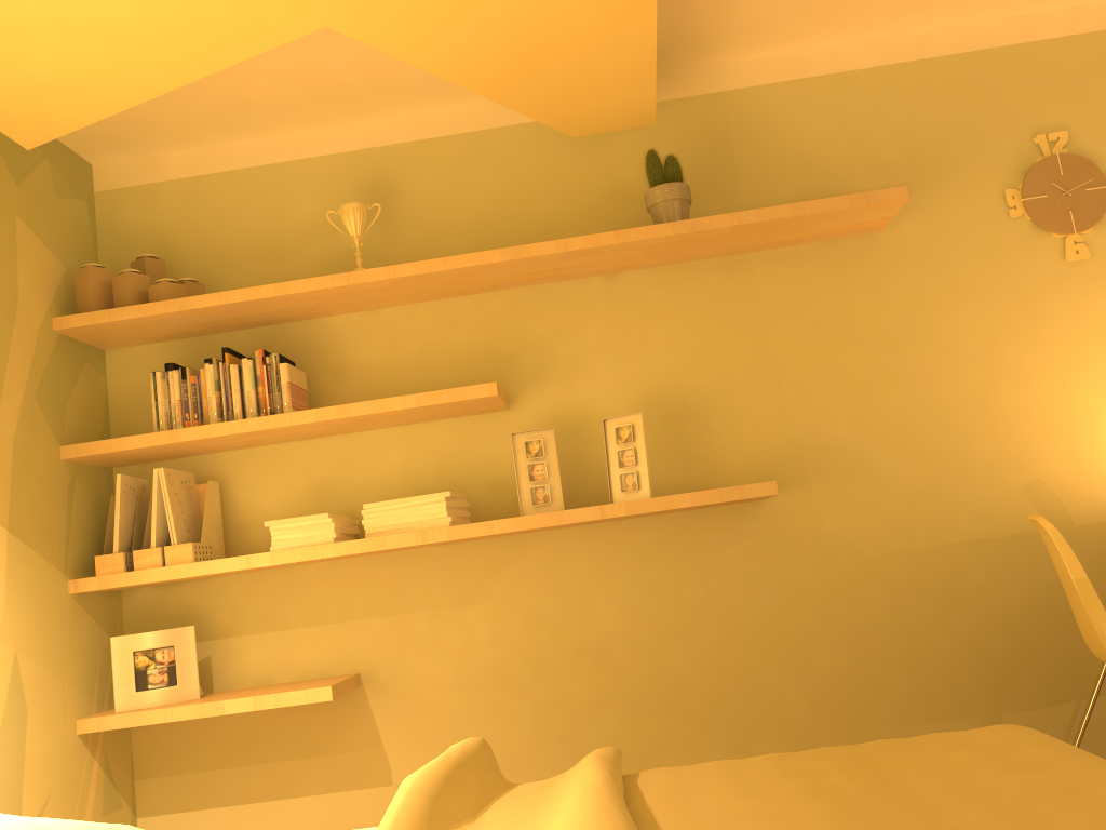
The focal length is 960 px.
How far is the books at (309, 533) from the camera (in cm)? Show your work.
Edge pixels: (270, 535), (358, 531)
Physical size ≈ 26.9 cm
Apparent size = sqrt((358 - 270)^2 + (535 - 531)^2) = 88 px
Distance from the camera = focal length * physical size / apparent size = 960 * 26.9 / 88 = 293.5 cm
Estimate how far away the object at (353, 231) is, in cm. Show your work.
Edge pixels: (359, 202), (359, 269)
Physical size ≈ 21.5 cm
Apparent size = 269 - 202 = 67 px
Distance from the camera = focal length * physical size / apparent size = 960 * 21.5 / 67 = 308.1 cm
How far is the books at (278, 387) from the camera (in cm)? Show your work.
Edge pixels: (281, 354), (278, 413)
Physical size ≈ 18.5 cm
Apparent size = sqrt((281 - 278)^2 + (413 - 354)^2) = 59 px
Distance from the camera = focal length * physical size / apparent size = 960 * 18.5 / 59 = 301.0 cm
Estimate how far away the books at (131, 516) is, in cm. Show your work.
Edge pixels: (133, 476), (129, 568)
Physical size ≈ 28.4 cm
Apparent size = sqrt((133 - 129)^2 + (568 - 476)^2) = 92 px
Distance from the camera = focal length * physical size / apparent size = 960 * 28.4 / 92 = 296.3 cm
